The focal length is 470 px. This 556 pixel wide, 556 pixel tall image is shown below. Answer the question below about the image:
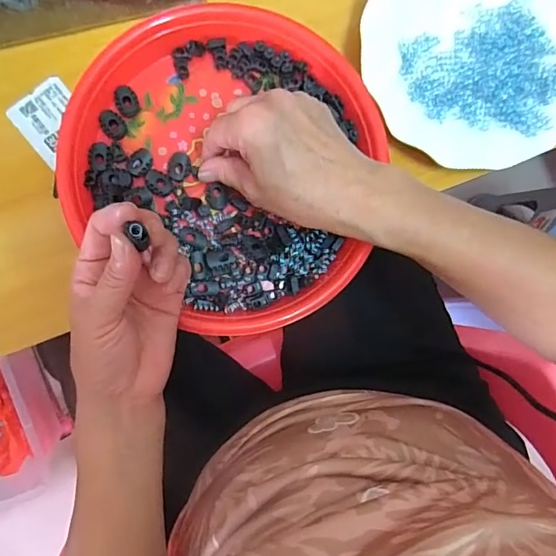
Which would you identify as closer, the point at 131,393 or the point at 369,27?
the point at 131,393

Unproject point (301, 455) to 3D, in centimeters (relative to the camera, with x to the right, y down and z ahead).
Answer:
(1.7, 13.0, 33.6)

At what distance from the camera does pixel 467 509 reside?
0.783 ft

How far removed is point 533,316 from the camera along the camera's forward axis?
0.301 meters

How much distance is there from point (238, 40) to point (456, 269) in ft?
0.793

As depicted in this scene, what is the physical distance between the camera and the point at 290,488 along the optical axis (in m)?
0.311

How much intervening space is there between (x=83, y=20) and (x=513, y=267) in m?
0.343

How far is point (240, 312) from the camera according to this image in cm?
36.0

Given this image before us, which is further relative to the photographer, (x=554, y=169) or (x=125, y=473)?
(x=554, y=169)

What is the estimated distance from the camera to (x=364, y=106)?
371mm

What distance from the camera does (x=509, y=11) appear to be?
1.348ft

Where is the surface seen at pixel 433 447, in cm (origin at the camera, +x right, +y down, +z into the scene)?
(11.0, 12.1, 33.3)

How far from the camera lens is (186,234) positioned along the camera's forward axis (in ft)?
1.173

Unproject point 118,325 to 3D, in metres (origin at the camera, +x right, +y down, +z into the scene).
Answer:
(-0.094, 0.028, 0.268)

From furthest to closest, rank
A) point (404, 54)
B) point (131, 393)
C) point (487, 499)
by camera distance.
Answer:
1. point (404, 54)
2. point (131, 393)
3. point (487, 499)

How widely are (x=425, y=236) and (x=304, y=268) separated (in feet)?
0.354

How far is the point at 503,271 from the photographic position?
290mm

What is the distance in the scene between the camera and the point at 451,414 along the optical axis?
0.379m

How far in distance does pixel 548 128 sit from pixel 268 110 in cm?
25.2

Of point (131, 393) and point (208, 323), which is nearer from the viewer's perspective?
point (131, 393)

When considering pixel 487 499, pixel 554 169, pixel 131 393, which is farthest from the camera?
pixel 554 169

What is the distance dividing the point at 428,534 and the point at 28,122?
0.385m

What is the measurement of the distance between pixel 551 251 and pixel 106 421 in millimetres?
291
